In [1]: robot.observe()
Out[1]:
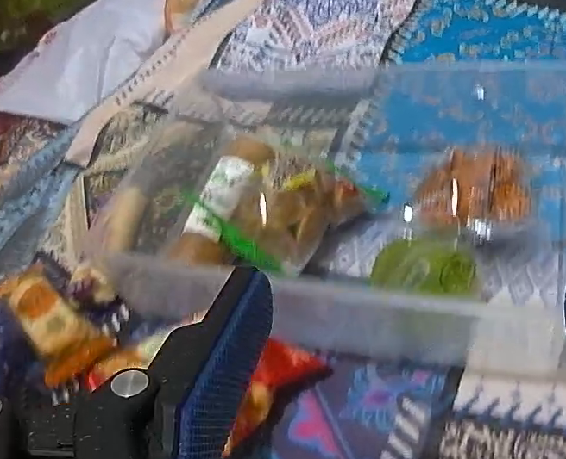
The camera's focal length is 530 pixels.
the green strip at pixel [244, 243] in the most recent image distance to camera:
12.1 in
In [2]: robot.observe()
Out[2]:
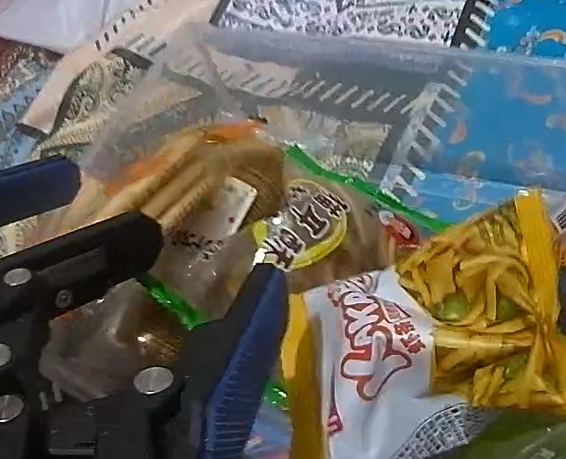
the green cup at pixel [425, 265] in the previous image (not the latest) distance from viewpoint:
9.4 in
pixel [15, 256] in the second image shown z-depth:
4.9 in
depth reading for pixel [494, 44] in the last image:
10.1 in
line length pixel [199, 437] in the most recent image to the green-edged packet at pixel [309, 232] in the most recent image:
3.9 in
